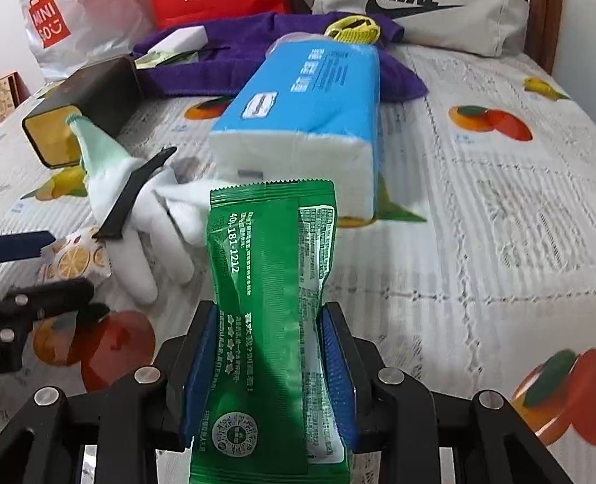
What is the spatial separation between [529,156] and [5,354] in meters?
0.358

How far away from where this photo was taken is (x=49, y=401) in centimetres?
5.7

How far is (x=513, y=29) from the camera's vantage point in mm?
367

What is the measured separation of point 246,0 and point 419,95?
33.9 centimetres

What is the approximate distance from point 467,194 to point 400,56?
261 mm

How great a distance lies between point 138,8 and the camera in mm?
445

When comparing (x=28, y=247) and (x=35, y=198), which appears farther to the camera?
(x=35, y=198)

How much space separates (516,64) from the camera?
0.373m

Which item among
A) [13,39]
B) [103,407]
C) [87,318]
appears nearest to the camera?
[103,407]

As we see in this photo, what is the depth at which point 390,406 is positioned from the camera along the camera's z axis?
73 mm

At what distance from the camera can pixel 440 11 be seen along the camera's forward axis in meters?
0.360

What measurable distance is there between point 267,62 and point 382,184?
125 millimetres

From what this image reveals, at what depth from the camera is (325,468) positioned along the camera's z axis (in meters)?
0.091

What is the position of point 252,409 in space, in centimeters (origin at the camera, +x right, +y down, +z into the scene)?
(-1.4, 5.5, 10.2)

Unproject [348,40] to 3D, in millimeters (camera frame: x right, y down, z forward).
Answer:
(56, -207, 306)

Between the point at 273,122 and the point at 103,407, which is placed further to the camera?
the point at 273,122

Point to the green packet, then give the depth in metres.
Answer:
(270, 291), 0.119 metres

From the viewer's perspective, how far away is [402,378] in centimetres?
7.9
